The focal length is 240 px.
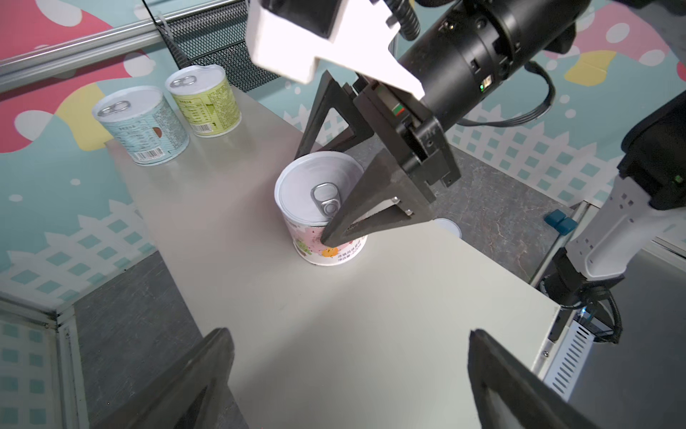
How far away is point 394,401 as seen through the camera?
0.156 metres

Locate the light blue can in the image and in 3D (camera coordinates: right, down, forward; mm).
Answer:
(145,126), at (-238, -88, 280)

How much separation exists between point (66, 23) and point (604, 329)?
1107 mm

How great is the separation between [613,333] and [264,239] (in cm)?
68.1

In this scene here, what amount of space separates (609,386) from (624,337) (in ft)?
0.342

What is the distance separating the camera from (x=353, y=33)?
107 millimetres

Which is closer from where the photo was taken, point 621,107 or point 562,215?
point 621,107

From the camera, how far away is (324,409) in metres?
0.156

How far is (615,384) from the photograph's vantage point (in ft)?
1.416

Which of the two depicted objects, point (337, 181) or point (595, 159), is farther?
point (595, 159)

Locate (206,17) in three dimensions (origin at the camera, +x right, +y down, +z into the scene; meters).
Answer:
(-0.281, -0.352, 0.476)

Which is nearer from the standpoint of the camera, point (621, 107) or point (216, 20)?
point (216, 20)

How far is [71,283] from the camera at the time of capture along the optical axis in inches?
23.17

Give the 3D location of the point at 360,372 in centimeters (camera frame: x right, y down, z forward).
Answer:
(0.9, 10.8, 16.6)

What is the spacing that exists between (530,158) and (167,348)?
40.84 inches

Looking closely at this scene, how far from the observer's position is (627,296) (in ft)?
1.696

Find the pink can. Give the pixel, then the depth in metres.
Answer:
(304, 234), 0.184 metres

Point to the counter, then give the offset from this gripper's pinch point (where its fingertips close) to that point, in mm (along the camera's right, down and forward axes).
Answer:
[334,315], offset (-10, 30, 96)

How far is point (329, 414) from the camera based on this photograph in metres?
0.154

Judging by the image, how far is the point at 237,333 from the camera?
18.6 cm
